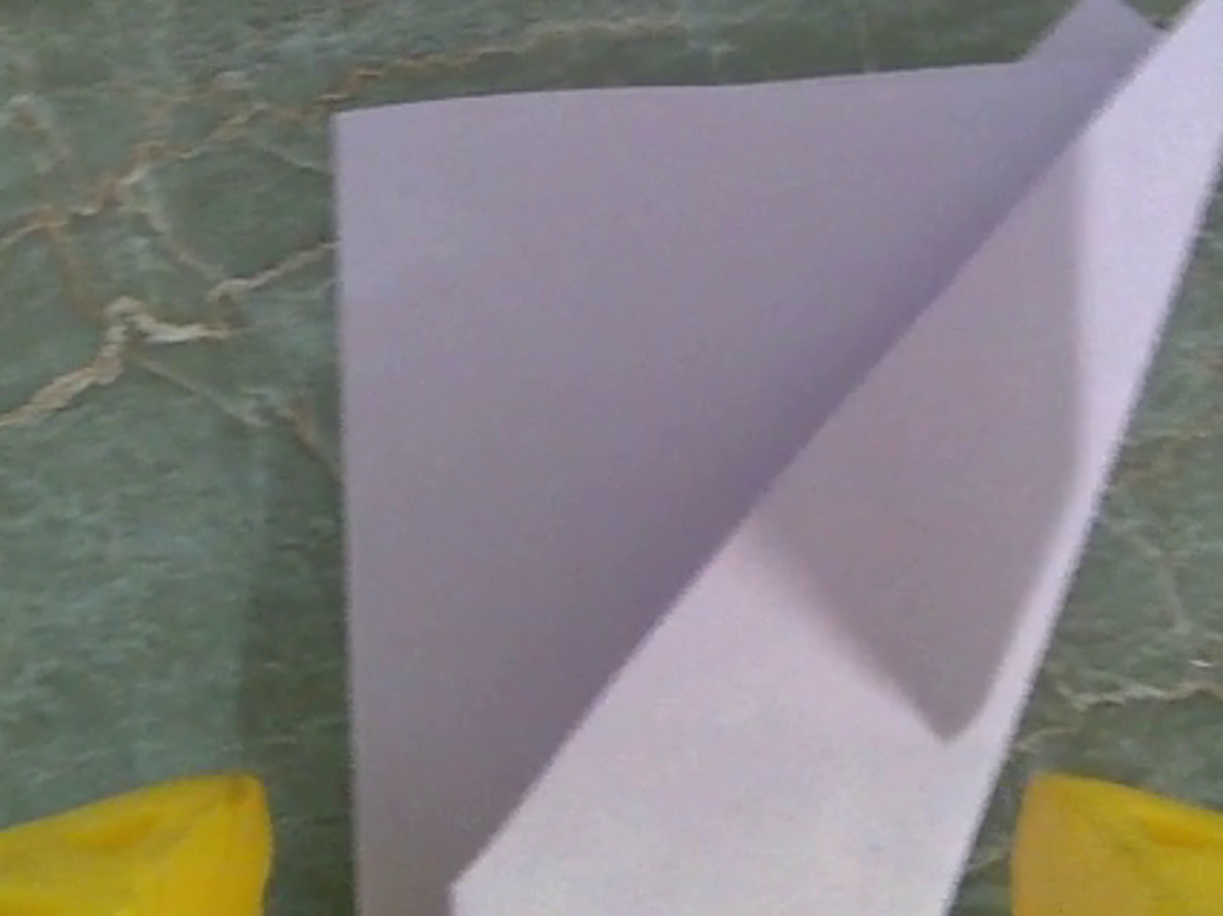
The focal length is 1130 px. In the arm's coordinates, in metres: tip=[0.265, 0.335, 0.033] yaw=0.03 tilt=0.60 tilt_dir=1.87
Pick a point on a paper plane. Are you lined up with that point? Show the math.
Paper plane: pixel (687, 592)
Where the gripper would land if lowered straight down: (669, 802)
Offset right in the picture ≈ 0.002 m
Offset up in the picture ≈ 0.019 m
Picture right, in the arm's axes = (cos(yaw), sin(yaw)) = (cos(0.03), sin(0.03)) = (1.000, 0.030)
Picture up, in the arm's axes = (-sin(yaw), cos(yaw)) = (-0.030, 1.000)
Move = offset right * picture right + offset up * picture up = 0.002 * (1.000, 0.030) + 0.019 * (-0.030, 1.000) = (0.001, 0.019) m
Target = tip + move = (0.265, 0.335) + (0.001, 0.019) = (0.266, 0.354) m
Distance to move = sqrt(0.001^2 + 0.019^2) = 0.019 m
Lined up (within 0.02 m)? 0.019 < 0.02, so yes
